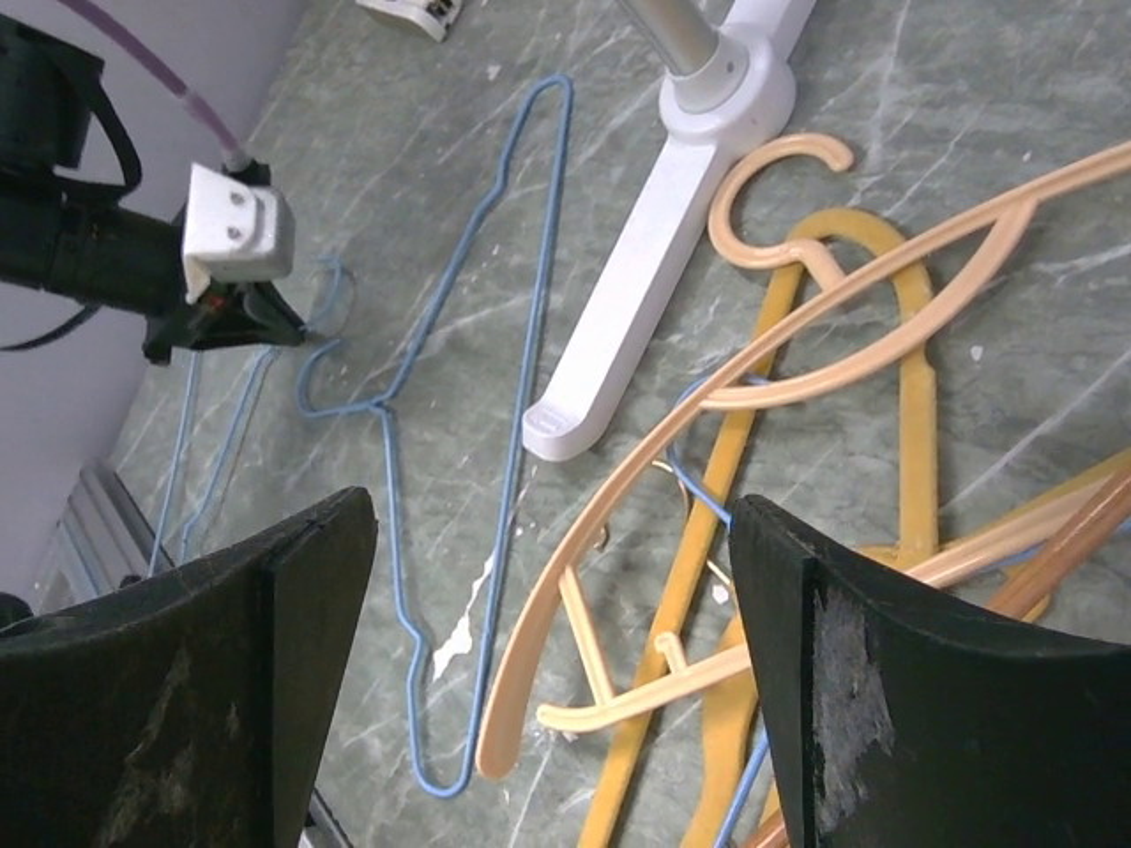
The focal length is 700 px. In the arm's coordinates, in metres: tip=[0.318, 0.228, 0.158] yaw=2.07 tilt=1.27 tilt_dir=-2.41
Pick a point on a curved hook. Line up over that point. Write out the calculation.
Curved hook: at (826, 149)
Spot straight below the gripper: (805, 558)
Gap right in the picture ≈ 0.028 m
Gap up in the picture ≈ 0.168 m
Picture right, in the arm's axes = (cos(yaw), sin(yaw)) = (cos(2.07), sin(2.07)) = (-0.479, 0.878)
Picture up, in the arm's axes = (-sin(yaw), cos(yaw)) = (-0.878, -0.479)
Move = gap right · picture right + gap up · picture up = 0.028 · (-0.479, 0.878) + 0.168 · (-0.878, -0.479) = (-0.161, -0.056) m
New position = tip + move = (0.318, 0.228) + (-0.161, -0.056) = (0.157, 0.172) m
Distance to move = √((-0.161)² + (-0.056)²) = 0.170 m
Lined up before moving (within 0.02 m)? 0.170 ≥ 0.02, so no
